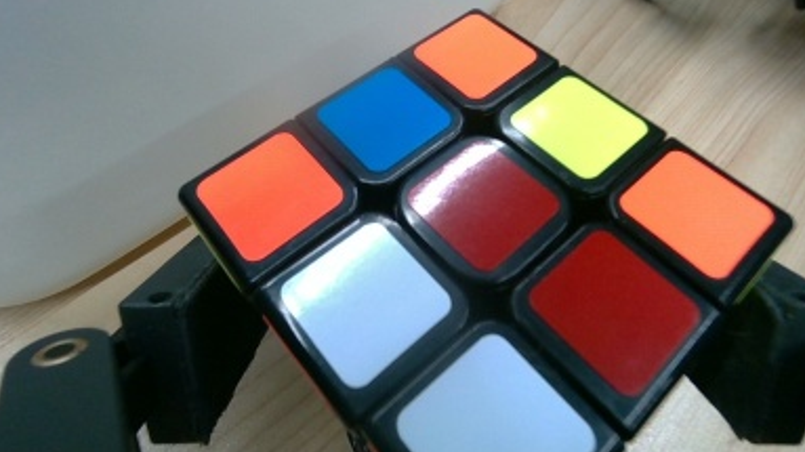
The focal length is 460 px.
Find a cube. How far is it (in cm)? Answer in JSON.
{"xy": [486, 232], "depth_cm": 5.0}
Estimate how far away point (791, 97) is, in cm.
21.0
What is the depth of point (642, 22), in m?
0.23
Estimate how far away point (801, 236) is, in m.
0.17
